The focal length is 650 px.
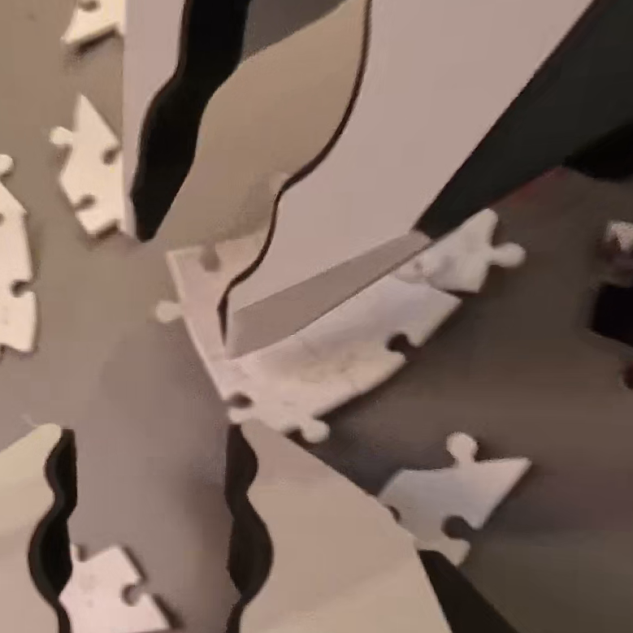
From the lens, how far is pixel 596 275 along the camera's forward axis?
0.582ft

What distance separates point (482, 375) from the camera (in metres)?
0.170

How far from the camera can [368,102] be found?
0.361ft

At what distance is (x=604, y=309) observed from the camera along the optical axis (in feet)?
0.558

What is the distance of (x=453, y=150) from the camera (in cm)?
10.5

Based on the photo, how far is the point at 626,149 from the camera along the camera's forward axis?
0.403ft

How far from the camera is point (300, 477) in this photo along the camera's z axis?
107 millimetres

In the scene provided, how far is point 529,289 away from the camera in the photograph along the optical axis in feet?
0.582
